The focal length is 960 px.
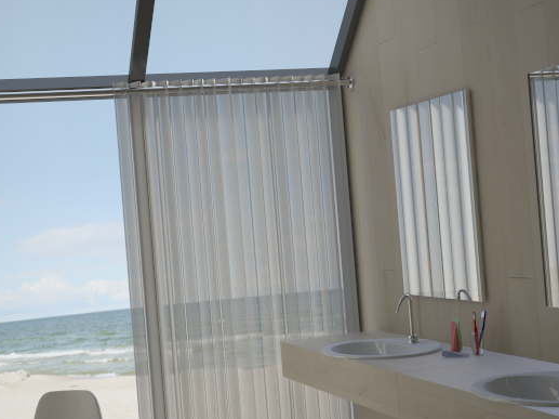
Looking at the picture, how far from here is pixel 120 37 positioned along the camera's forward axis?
48.6ft

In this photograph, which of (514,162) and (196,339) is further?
(196,339)

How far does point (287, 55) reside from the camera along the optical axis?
15.1 meters

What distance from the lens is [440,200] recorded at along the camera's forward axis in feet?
14.0

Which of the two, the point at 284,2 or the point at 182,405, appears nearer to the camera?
the point at 182,405

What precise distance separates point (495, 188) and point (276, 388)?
5.25ft

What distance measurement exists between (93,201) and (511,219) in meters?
11.5

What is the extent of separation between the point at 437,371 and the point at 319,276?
4.77 ft

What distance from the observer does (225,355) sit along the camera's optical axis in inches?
189

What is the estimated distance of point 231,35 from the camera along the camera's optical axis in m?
15.0

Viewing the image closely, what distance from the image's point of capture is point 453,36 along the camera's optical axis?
412cm

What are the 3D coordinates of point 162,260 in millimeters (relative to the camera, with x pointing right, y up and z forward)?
(-571, -249, 4646)

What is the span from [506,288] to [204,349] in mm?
1572

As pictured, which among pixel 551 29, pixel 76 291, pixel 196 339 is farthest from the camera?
pixel 76 291

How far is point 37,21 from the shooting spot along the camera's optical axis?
47.8 feet

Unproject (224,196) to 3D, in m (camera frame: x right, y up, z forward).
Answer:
(-0.28, 0.07, 4.82)

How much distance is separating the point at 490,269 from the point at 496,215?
0.23m

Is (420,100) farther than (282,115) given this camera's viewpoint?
No

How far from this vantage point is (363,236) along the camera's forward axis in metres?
5.04

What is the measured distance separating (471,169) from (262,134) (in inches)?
49.2

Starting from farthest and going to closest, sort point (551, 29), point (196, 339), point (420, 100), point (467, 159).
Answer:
point (196, 339)
point (420, 100)
point (467, 159)
point (551, 29)

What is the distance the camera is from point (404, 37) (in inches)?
177

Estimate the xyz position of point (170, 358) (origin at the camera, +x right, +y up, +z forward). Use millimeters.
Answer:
(-533, -730, 4643)
